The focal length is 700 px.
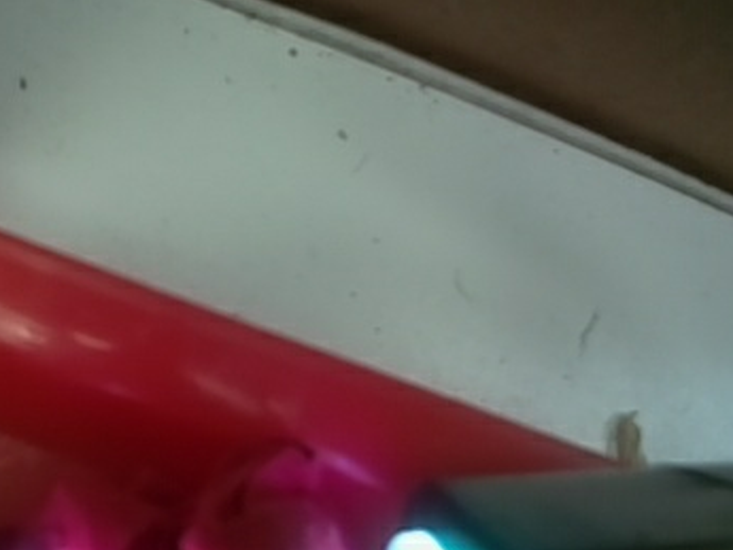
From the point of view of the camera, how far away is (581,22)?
0.296 ft

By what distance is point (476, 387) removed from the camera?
95mm

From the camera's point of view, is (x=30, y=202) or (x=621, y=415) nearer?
(x=30, y=202)

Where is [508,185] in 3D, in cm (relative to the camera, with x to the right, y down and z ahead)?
(2.0, -1.2, 10.4)

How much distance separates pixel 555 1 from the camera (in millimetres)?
88

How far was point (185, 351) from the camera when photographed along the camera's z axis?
6.2 cm

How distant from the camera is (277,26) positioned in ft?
0.320

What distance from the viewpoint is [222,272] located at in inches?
3.43

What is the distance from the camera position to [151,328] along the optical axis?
6.1cm

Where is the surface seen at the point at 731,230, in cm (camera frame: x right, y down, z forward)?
(5.5, -0.7, 11.6)

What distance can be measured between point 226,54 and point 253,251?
27 millimetres

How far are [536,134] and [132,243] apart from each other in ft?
0.196

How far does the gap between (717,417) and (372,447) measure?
0.065m

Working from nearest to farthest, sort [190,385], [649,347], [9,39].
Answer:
1. [190,385]
2. [9,39]
3. [649,347]

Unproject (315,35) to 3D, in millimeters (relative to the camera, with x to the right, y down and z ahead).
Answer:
(-7, -33, 98)

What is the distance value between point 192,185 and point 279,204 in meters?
0.012

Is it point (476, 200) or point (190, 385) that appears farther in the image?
point (476, 200)

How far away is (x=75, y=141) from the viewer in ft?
0.278

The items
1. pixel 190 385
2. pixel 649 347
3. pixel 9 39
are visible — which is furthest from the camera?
pixel 649 347

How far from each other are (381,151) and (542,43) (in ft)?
0.079

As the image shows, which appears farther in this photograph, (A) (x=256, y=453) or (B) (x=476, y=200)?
(B) (x=476, y=200)

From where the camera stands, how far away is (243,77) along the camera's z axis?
0.094 m
